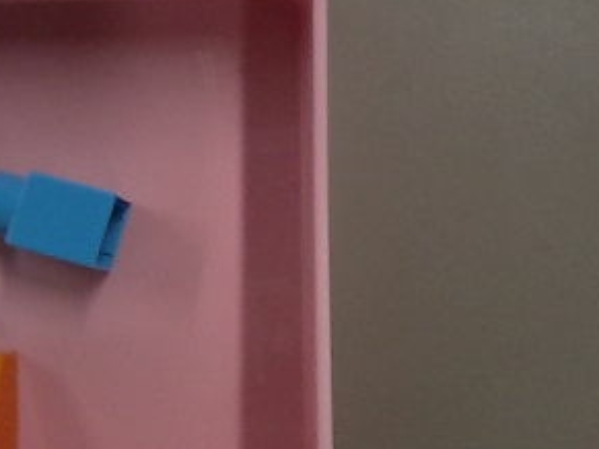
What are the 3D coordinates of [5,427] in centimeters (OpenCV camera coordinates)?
(-12.1, 8.3, 39.6)

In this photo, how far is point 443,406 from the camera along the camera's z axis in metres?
0.405

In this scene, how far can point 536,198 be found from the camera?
0.412 meters

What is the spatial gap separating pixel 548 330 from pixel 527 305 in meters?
0.013

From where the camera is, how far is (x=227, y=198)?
41.4 centimetres

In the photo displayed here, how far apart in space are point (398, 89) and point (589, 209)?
0.098 meters

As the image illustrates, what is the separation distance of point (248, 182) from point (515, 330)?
13.1 cm

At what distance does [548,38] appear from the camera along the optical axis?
0.418 m

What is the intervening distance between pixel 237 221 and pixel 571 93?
0.156 m

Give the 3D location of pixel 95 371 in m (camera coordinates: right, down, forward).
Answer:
(-0.087, 0.063, 0.410)

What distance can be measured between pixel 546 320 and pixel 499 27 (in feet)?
0.426

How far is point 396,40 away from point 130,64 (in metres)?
0.119

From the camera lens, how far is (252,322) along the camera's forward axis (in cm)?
40.9

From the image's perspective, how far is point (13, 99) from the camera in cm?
42.2

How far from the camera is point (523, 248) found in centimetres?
41.0

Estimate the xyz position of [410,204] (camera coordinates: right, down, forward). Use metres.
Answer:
(0.048, -0.009, 0.413)

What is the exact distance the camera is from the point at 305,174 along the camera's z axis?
1.272 ft

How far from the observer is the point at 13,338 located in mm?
412
